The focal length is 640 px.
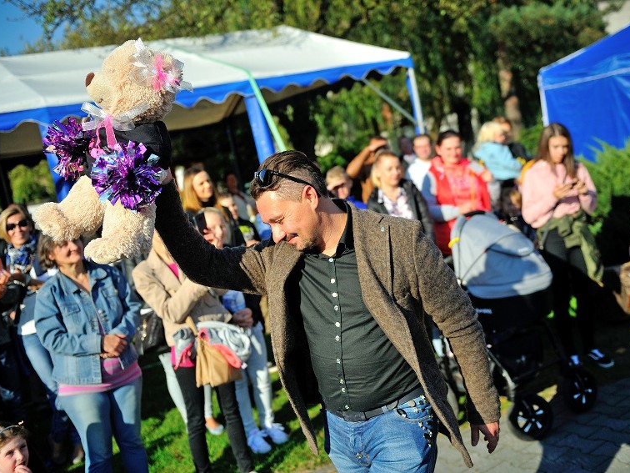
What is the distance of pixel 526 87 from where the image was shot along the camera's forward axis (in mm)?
25555

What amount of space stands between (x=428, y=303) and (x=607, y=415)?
307cm

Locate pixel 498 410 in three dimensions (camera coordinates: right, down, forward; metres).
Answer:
(0.75, 0.71, 2.60)

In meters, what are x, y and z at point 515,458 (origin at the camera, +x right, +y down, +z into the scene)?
(1.39, 1.54, 4.42)

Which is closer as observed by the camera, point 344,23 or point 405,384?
point 405,384

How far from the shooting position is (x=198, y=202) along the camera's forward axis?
5710mm

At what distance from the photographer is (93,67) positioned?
847 cm

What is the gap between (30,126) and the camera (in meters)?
8.87

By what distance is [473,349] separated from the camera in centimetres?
255

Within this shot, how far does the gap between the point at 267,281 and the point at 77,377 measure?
71.7 inches

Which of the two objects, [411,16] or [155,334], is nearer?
[155,334]

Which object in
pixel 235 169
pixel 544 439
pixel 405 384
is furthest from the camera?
pixel 235 169

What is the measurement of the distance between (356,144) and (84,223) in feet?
38.8

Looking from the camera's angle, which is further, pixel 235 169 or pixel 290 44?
pixel 235 169

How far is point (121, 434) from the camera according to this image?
4023 mm

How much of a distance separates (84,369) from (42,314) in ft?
1.54

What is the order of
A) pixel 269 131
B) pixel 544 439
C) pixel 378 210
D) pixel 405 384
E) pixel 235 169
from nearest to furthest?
pixel 405 384 → pixel 544 439 → pixel 378 210 → pixel 269 131 → pixel 235 169

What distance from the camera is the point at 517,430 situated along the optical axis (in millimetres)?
4625

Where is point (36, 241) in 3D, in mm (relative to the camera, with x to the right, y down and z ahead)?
(-2641, 47, 6027)

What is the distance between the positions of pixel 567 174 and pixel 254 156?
818 centimetres

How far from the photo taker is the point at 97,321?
4.07 metres

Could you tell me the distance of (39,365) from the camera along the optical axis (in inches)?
213

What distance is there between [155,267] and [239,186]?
26.1 feet
